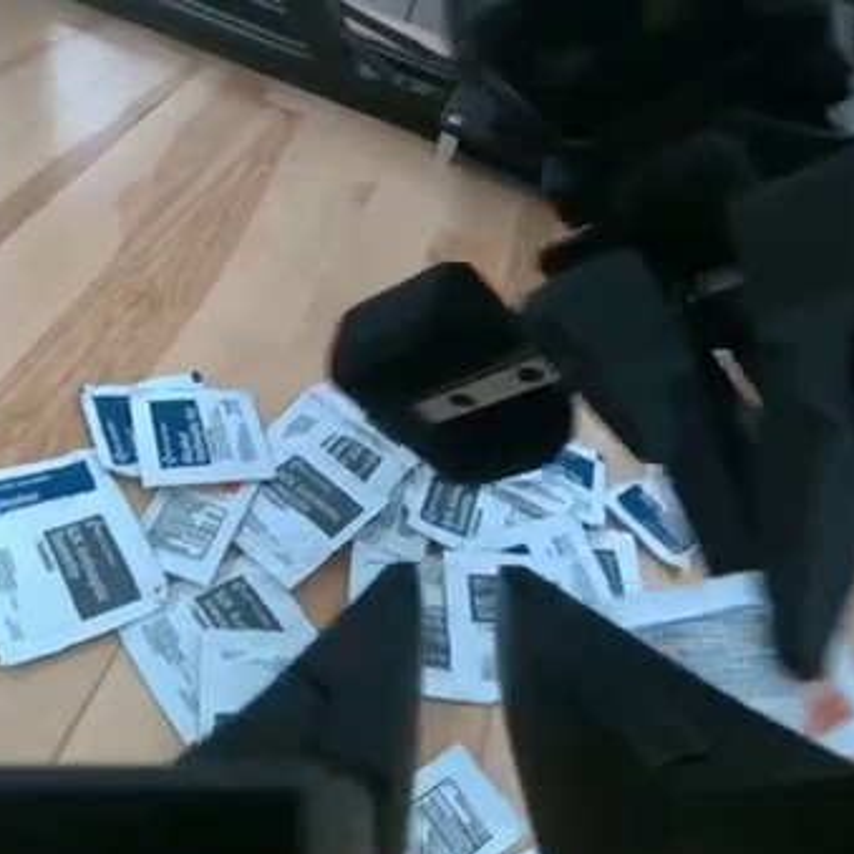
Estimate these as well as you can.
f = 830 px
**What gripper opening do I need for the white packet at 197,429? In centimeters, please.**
About 4.9 centimeters across.

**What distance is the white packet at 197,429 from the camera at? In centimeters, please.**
32.0 centimeters from the camera.

